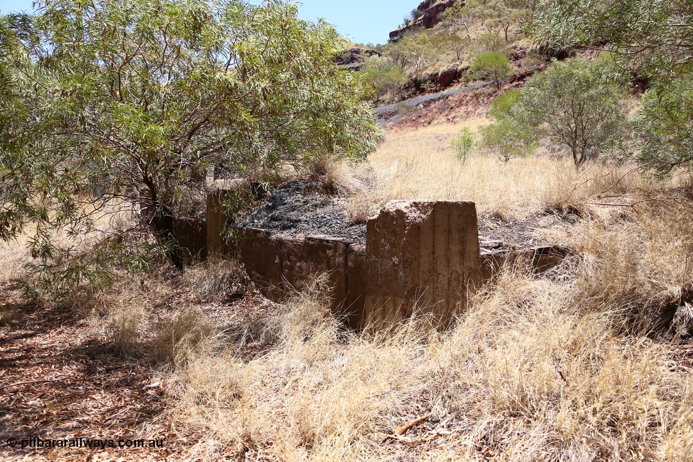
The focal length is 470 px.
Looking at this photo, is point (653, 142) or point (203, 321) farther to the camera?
point (653, 142)

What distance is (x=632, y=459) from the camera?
2102mm

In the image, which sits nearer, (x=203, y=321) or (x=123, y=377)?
(x=123, y=377)

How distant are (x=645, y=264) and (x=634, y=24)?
2633 millimetres

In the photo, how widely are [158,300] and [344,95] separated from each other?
3.56 metres

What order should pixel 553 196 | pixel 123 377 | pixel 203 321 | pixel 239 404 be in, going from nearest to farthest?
pixel 239 404 < pixel 123 377 < pixel 203 321 < pixel 553 196

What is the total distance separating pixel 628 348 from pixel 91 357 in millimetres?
4150

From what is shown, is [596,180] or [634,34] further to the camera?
[596,180]

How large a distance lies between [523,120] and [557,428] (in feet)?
36.8

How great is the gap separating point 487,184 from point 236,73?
10.6 ft

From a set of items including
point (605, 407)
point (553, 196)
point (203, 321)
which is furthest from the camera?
point (553, 196)

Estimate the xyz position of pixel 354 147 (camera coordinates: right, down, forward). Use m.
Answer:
(0.12, -1.24, 7.02)

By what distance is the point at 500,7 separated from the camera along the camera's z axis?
146 feet

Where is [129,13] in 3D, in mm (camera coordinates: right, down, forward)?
(-2212, -2220, 4840)

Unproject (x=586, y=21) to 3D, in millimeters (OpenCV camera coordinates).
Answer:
(2450, -2137, 4852)

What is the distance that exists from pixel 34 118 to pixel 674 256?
5.86 meters

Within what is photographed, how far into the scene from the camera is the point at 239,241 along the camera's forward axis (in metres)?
5.74

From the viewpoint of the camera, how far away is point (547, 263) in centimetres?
410

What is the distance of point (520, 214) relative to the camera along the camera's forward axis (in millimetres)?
5195

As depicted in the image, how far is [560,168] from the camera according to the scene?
23.7ft

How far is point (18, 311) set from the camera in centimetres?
546

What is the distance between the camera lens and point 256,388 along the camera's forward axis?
3.16 meters

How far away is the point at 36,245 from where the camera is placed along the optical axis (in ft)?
16.5
